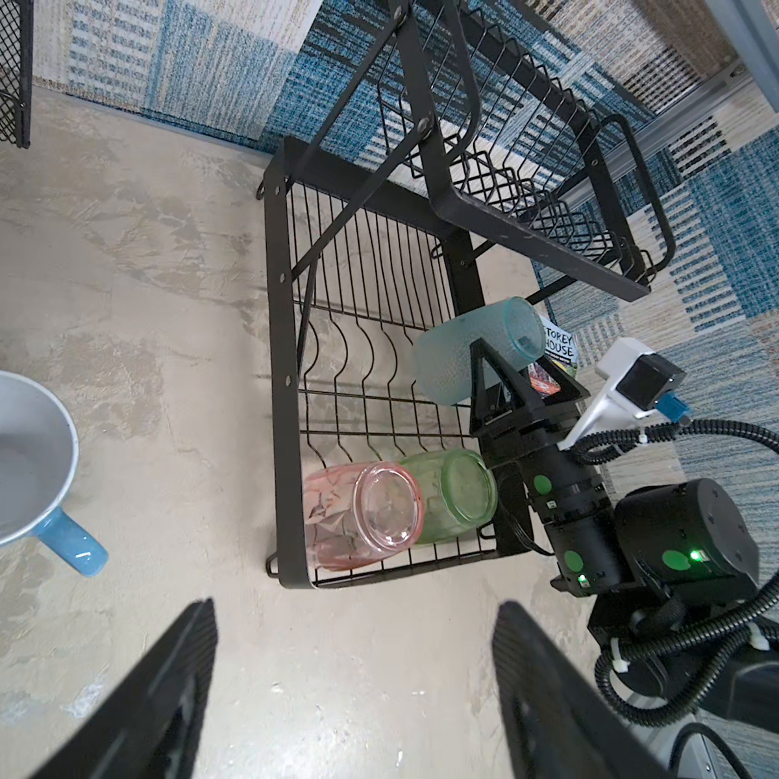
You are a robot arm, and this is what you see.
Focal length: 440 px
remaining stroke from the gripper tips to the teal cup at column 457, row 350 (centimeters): 33
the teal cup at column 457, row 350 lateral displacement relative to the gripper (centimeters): right by 10
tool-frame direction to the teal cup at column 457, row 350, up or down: down
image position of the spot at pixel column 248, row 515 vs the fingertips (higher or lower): higher
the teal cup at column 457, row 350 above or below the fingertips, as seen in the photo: above
